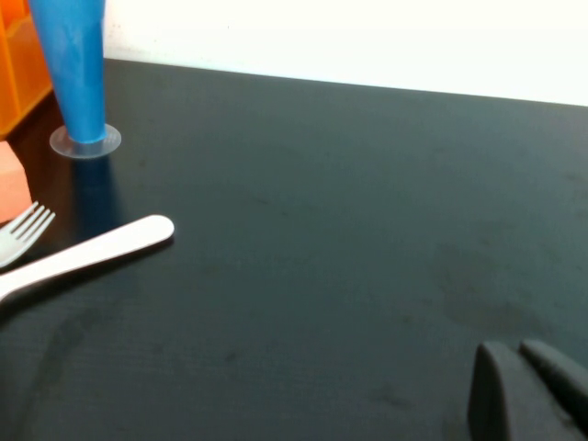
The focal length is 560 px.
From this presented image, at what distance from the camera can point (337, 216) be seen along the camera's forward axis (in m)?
0.412

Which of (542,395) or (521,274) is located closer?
(542,395)

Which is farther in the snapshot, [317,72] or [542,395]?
[317,72]

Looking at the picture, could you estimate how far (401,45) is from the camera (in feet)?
1.914

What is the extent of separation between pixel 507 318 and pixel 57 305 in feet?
0.891

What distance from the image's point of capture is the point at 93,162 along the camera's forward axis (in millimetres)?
435

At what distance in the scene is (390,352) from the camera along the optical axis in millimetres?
322

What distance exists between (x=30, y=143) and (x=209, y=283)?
0.690ft

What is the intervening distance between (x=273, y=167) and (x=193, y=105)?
120mm

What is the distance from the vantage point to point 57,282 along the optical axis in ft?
1.101

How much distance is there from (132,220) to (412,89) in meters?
0.357

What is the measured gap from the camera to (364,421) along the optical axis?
28.8 cm

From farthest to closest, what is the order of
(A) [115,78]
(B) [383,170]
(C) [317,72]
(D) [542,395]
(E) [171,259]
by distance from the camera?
(C) [317,72], (A) [115,78], (B) [383,170], (E) [171,259], (D) [542,395]

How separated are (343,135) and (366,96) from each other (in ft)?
0.296

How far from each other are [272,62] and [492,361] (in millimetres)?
538

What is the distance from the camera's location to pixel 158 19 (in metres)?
0.570

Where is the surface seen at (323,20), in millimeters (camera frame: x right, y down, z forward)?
(32, -215, 568)

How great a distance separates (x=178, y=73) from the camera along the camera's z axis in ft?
1.853

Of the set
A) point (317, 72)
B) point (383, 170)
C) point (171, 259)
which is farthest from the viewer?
point (317, 72)

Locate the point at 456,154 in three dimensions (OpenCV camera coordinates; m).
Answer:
(0.146, -0.069, 0.500)

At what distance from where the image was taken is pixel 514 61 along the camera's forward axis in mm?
593

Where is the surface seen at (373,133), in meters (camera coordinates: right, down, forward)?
(0.075, -0.091, 0.514)

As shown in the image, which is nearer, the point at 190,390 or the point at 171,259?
the point at 190,390
